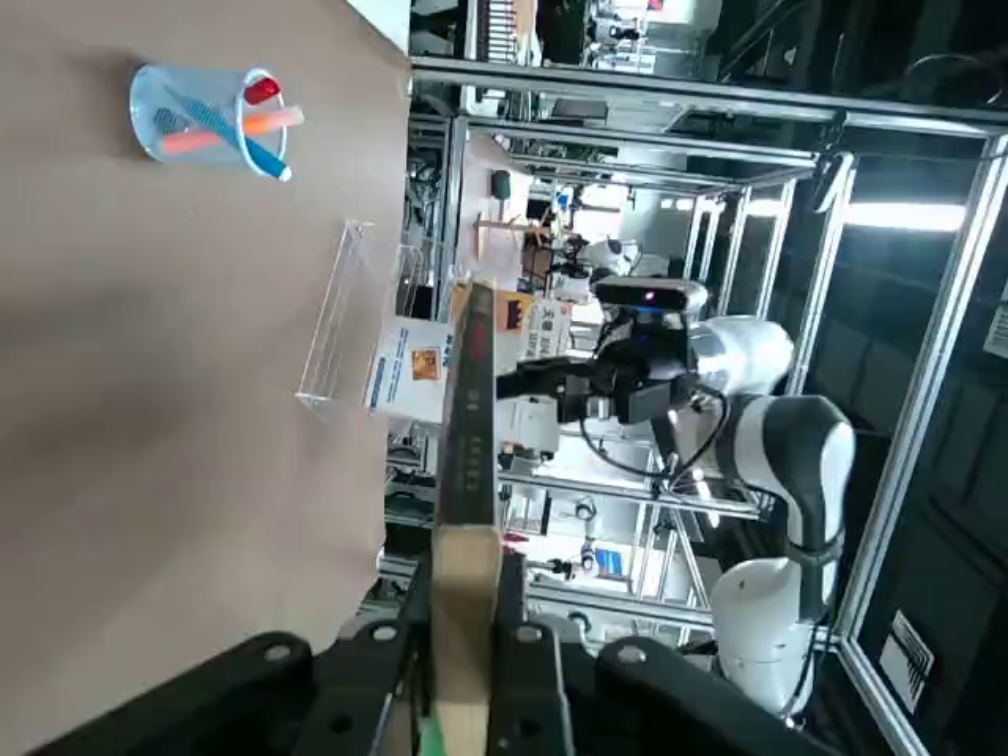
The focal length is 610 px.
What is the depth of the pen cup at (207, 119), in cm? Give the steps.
Real size ≈ 7.9 cm
Edge pixels: (206, 162), (209, 69)
Size in the image = √((209 − 206)² + (162 − 69)²) = 93 px
Distance from the camera = focal length × real size ÷ size in the image = 610 × 7.9 ÷ 93 = 51.8 cm
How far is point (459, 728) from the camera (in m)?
0.116
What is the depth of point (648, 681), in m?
0.096
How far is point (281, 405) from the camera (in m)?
0.877
